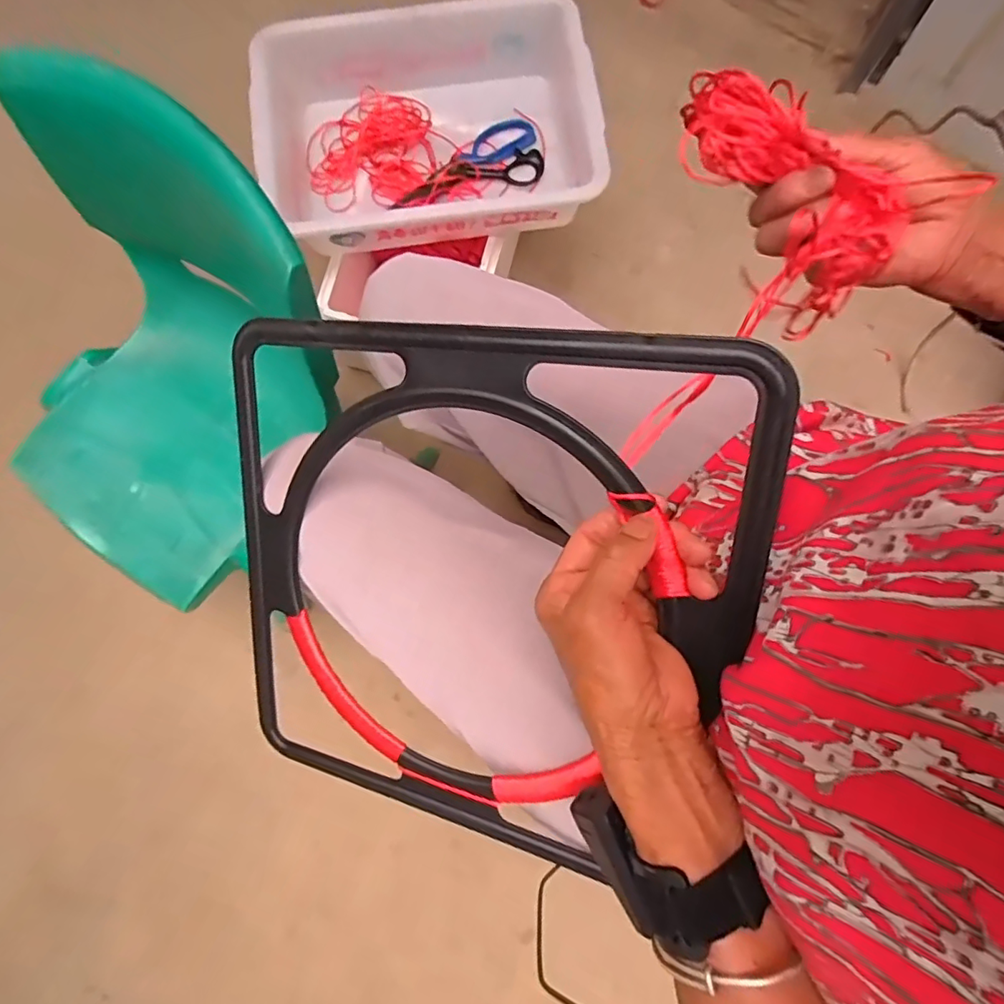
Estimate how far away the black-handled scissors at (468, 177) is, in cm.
72.2
